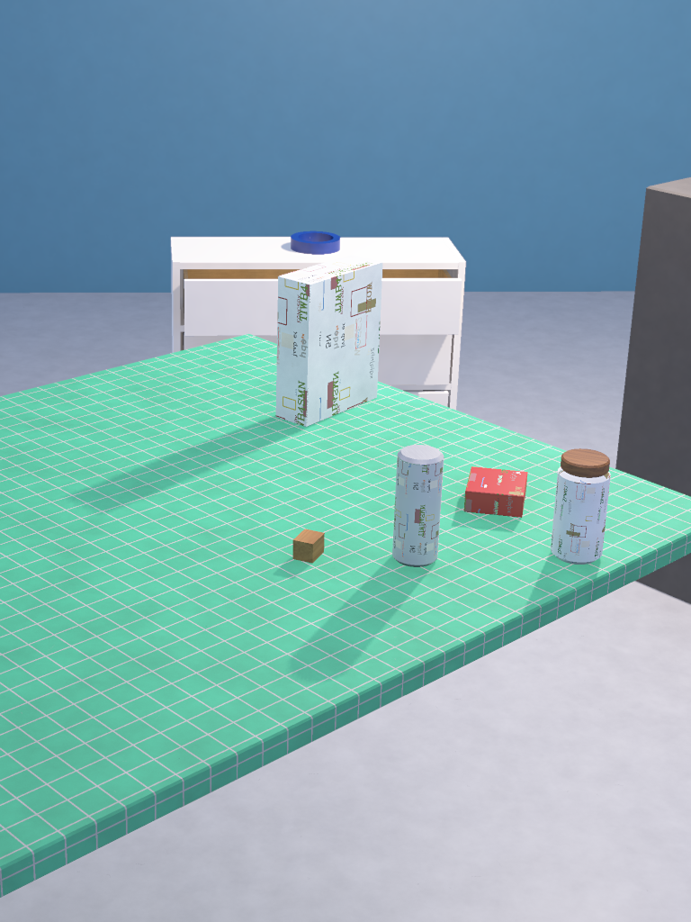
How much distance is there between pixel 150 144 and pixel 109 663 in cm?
384.4

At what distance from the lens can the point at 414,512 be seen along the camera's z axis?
1736 millimetres

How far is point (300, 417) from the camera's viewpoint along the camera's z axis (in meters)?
2.166

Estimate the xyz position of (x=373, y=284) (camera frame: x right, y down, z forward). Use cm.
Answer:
(4.1, -25.3, 220.2)

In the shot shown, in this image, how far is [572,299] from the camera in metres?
5.440

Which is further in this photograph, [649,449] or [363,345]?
[649,449]

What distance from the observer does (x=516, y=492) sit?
190.1 centimetres

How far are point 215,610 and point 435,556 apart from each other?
277 mm

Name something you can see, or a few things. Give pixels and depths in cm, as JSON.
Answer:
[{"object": "box", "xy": [327, 338], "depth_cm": 215.0}]

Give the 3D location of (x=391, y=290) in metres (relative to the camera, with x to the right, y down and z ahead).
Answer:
(0.095, -0.350, 3.141)

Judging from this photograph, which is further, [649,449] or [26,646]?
[649,449]

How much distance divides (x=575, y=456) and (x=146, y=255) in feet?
12.223

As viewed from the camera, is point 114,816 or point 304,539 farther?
point 304,539

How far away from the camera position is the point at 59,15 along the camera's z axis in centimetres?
495.5

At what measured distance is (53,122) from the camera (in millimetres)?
5082

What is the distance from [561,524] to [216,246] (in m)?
1.676

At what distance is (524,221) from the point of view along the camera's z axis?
5410 mm

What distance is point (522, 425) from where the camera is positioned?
4.269m
